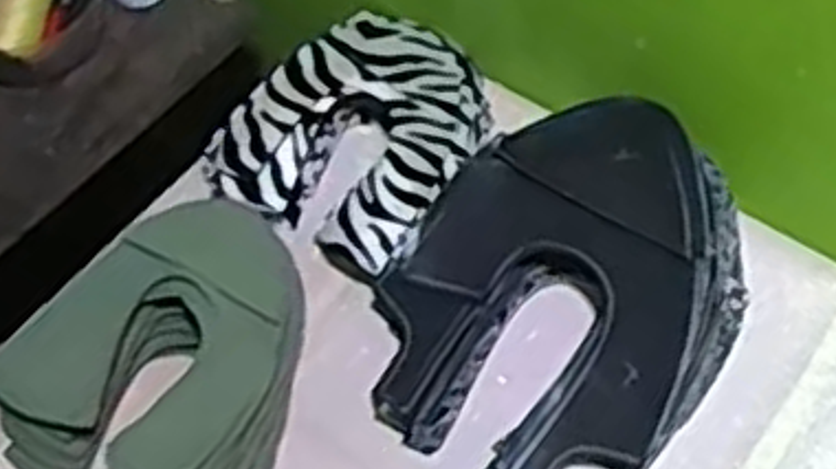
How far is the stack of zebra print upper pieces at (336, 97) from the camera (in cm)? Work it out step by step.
Edge pixels: (433, 29), (286, 225)
Actual size ≈ 16.7 cm
Size in pixels = √((433 - 286)² + (225 - 29)²) = 245 px
Focal length ≈ 1300 px
Distance from the camera = focal length · actual size / size in pixels = 1300 · 16.7 / 245 = 88.6 cm
